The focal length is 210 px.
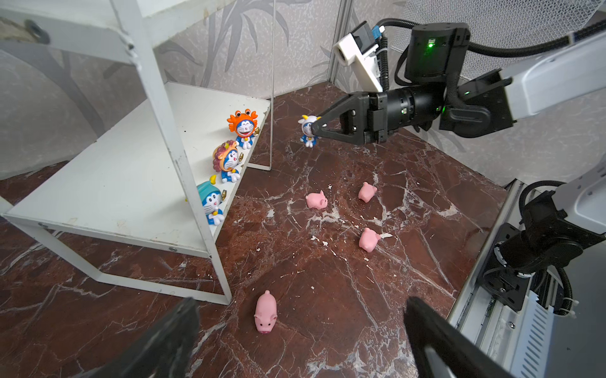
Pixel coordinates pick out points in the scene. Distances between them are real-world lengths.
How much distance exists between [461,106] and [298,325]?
1.230 ft

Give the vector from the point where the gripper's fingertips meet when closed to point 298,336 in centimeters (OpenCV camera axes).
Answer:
(-0.4, 15.4, 22.0)

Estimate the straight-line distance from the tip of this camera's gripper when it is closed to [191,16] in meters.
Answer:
0.161

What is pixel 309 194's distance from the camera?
0.458 metres

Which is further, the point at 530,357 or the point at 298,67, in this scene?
the point at 298,67

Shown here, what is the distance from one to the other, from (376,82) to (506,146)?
586 mm

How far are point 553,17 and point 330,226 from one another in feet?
1.995

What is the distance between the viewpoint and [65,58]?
1.331ft

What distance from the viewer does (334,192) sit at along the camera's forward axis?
50.3 centimetres

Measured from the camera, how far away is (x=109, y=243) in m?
0.362

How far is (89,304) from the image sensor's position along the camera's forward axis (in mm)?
305

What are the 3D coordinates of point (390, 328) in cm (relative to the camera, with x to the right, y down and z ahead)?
(14.0, 20.7, 33.6)

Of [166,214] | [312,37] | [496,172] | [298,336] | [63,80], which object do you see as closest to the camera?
[166,214]

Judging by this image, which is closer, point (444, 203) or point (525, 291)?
point (525, 291)

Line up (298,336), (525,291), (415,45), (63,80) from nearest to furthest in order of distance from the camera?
(415,45) → (298,336) → (525,291) → (63,80)

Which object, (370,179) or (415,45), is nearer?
(415,45)

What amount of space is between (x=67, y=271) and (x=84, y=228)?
0.688ft

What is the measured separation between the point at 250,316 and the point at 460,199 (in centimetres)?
55.2

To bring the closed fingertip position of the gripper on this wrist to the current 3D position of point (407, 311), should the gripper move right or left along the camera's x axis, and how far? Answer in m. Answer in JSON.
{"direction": "right", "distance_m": 0.047}

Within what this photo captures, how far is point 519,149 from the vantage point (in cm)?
59.5

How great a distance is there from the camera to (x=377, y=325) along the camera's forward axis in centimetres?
33.6

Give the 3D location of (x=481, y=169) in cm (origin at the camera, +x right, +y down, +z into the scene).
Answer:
(57.6, -5.5, 68.1)

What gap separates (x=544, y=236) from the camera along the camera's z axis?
1.123 ft

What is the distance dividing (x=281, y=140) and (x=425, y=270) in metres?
0.448

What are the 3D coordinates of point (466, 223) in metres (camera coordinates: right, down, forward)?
(0.384, 0.077, 0.495)

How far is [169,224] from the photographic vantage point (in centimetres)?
22.1

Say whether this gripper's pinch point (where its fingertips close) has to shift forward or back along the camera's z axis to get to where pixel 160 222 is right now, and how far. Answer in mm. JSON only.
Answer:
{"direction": "forward", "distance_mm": 127}
